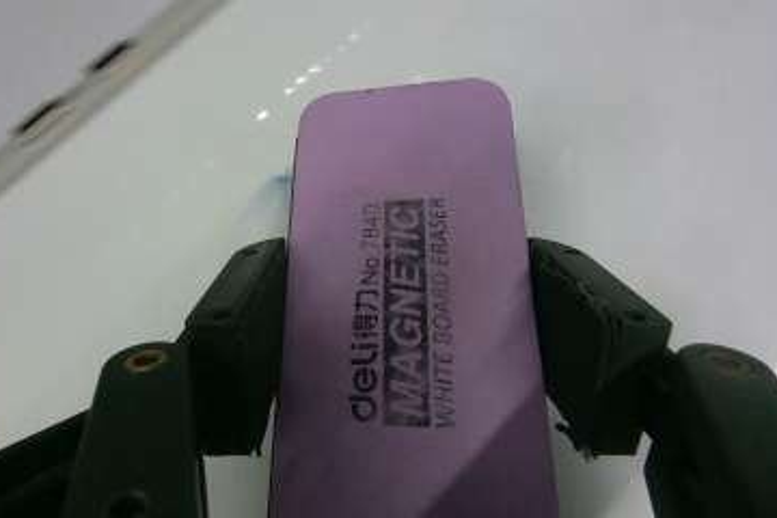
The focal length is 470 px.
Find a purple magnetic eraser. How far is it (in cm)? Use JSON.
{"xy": [413, 437], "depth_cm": 7.5}
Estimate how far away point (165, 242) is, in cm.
14.1
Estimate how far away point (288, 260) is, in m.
0.090
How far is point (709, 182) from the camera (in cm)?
12.1
